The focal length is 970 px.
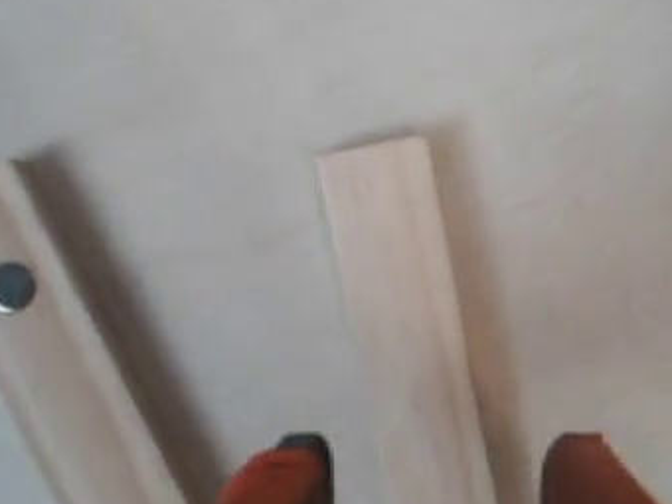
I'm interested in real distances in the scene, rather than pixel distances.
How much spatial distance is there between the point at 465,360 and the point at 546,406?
1.6cm

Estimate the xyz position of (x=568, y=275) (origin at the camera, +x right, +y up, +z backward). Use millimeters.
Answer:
(38, -4, -155)

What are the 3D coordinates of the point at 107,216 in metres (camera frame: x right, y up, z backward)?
(-0.035, 0.006, -0.157)

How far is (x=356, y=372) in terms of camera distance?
156 millimetres

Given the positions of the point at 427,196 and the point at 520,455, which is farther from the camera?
the point at 427,196

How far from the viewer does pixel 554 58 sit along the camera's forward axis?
15.4cm

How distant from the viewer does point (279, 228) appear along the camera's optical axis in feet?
0.513

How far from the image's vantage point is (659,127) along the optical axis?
0.153m

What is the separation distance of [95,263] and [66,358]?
1.5 cm

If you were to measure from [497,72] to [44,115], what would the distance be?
7.1 cm

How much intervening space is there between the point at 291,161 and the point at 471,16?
0.121ft

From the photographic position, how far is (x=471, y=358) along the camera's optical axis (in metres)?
0.156

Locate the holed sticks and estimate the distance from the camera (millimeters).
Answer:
[44,350], 157 millimeters

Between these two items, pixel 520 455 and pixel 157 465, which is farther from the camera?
pixel 157 465

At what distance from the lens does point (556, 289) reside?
15.5 centimetres

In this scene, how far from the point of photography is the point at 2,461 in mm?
159

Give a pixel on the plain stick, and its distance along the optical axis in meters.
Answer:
[408,329], 0.155 meters

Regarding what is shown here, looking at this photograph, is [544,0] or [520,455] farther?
[544,0]

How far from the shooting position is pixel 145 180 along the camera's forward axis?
0.514 feet
